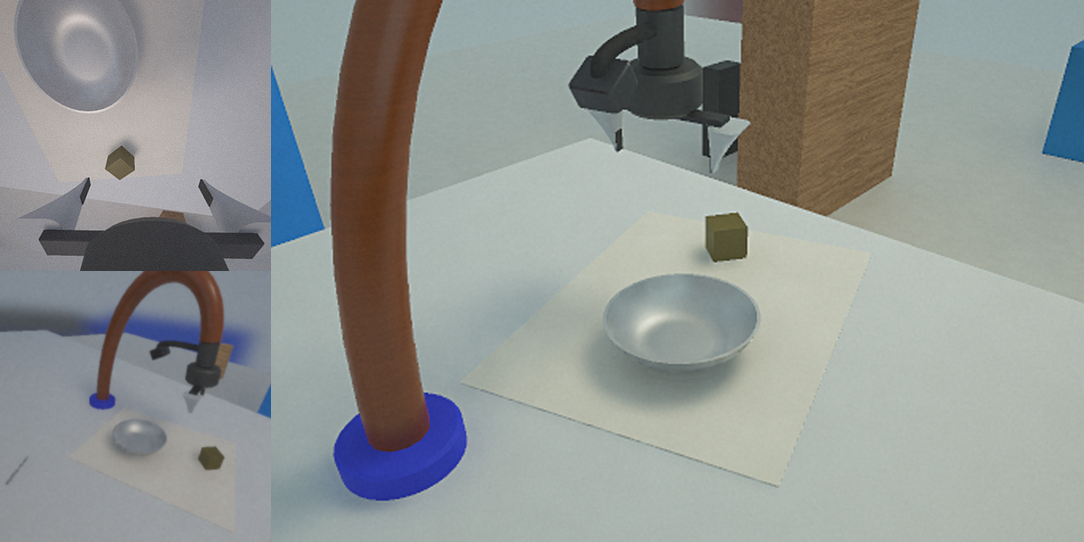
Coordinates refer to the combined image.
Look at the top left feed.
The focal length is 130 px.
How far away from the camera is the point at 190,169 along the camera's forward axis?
0.986 ft

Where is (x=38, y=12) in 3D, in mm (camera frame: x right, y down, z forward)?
(-107, -135, 147)

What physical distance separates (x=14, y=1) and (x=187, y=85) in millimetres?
242

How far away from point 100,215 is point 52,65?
74.97 inches

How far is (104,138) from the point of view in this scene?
0.253 metres

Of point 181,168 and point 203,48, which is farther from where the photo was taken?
point 181,168

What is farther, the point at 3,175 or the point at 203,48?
the point at 3,175

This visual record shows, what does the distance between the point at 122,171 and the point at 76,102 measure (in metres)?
0.137

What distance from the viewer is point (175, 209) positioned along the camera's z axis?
0.374m

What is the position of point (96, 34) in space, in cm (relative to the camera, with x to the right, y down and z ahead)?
(-5.0, -12.9, 17.2)

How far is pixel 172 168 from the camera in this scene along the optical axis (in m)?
0.294

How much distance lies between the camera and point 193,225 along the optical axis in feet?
6.084

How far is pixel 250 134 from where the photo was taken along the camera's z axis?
0.259 m

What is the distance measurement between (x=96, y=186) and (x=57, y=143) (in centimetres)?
13.8

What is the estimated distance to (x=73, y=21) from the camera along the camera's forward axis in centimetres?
16.4

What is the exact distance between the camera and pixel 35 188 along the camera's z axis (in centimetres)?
31.9
